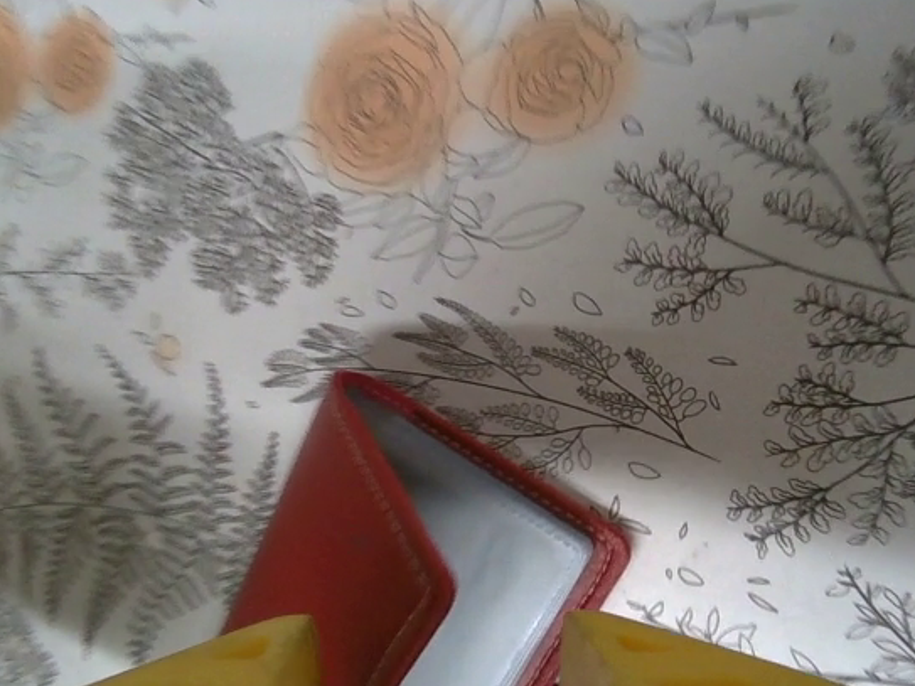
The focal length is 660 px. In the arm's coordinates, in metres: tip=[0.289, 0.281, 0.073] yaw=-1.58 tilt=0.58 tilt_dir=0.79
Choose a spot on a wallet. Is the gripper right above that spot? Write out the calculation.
Wallet: pixel (437, 562)
Going straight down, the gripper lands at: (441, 643)
Offset right in the image ~ -0.001 m
Offset up in the image ~ 0.011 m
Image right, in the arm's axes = (cos(yaw), sin(yaw)) = (cos(-1.58), sin(-1.58)) = (-0.009, -1.000)
Image up, in the arm's axes = (-sin(yaw), cos(yaw)) = (1.000, -0.009)
Move = offset right * image right + offset up * image up = -0.001 * (-0.009, -1.000) + 0.011 * (1.000, -0.009) = (0.011, 0.001) m
Goal = tip + move = (0.289, 0.281) + (0.011, 0.001) = (0.300, 0.282) m
Distance to move = sqrt(0.011**2 + 0.001**2) = 0.011 m
Lined up (within 0.02 m)? 0.011 < 0.02, so yes
